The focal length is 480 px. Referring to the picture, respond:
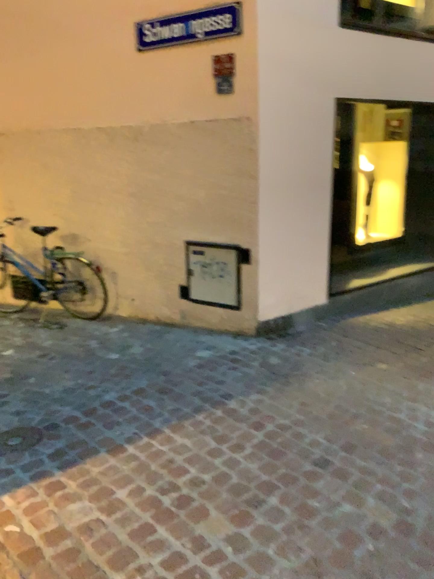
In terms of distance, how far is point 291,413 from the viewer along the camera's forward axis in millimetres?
2729

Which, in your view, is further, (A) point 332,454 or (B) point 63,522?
(A) point 332,454

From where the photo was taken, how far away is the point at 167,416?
8.93 ft

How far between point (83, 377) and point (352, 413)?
1.77m

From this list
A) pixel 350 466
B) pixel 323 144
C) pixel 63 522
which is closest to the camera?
pixel 63 522

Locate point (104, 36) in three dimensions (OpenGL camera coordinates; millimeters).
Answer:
(-932, 2052, -4020)

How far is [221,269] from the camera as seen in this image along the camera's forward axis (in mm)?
3955

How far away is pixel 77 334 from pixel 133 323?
0.52m

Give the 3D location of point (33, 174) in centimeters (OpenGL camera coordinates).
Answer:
(-185, 110, -490)

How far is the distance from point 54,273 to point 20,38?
223 cm

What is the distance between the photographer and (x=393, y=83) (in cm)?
416

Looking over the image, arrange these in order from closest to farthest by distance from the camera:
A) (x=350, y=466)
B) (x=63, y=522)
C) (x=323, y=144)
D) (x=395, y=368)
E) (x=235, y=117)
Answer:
1. (x=63, y=522)
2. (x=350, y=466)
3. (x=395, y=368)
4. (x=235, y=117)
5. (x=323, y=144)

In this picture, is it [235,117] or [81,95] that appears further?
[81,95]

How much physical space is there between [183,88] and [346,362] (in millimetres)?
2402

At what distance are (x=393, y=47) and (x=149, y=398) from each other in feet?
11.4

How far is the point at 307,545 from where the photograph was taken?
1771 millimetres

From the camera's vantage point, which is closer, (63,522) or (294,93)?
(63,522)

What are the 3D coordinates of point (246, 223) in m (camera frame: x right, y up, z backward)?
(0.23, 0.46, -3.73)

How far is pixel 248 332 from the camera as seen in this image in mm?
3945

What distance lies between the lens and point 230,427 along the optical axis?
2592 millimetres

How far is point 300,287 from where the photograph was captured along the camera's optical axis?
4066 mm

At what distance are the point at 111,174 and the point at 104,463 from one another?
280 centimetres

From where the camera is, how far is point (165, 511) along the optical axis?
1.95 meters
